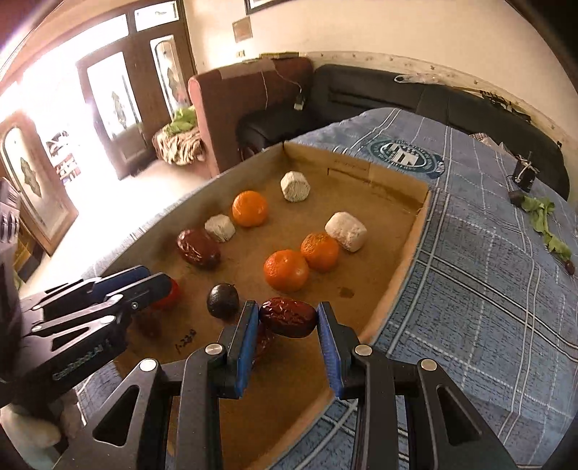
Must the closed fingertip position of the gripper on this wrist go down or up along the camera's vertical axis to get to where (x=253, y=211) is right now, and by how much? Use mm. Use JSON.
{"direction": "up", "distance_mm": 73}

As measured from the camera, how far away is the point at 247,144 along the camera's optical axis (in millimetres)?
1333

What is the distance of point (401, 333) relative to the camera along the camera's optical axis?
0.461 ft

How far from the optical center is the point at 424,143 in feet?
1.149

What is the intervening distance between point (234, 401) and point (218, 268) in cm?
11.3

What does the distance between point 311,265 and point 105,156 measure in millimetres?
3226

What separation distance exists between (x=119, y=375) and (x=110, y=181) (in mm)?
3261

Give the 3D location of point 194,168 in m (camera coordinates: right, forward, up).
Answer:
(-0.825, 1.796, 0.733)

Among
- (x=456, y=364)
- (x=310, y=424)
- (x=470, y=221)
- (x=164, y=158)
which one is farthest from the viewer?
(x=164, y=158)

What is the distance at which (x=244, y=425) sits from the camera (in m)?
0.107

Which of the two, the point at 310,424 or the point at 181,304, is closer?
the point at 310,424

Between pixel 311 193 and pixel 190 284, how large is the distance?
0.163m

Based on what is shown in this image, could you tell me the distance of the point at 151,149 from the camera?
7.839 feet

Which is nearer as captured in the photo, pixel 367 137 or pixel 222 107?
pixel 367 137

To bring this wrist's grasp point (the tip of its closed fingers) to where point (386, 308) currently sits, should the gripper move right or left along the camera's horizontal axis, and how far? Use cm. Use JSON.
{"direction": "right", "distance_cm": 6.0}

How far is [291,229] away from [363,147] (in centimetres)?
23.3

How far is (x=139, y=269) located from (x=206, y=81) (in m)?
1.333

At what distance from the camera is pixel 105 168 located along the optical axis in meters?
2.077

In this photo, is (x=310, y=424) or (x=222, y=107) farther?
(x=222, y=107)

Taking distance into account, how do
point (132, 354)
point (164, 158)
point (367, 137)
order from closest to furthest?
point (132, 354) < point (367, 137) < point (164, 158)

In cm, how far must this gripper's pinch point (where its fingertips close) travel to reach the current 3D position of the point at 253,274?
6.3

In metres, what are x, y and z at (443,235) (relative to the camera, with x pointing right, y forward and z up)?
(0.171, 0.196, 0.016)

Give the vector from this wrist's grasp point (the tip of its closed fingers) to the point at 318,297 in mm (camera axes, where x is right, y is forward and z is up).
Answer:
(24, 36, 0)

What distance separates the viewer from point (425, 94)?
0.812 metres

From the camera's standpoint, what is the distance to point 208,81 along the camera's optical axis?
0.969 m

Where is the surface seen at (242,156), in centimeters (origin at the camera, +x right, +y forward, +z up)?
(-30.4, 144.0, 65.1)

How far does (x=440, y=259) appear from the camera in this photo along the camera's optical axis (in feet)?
0.582
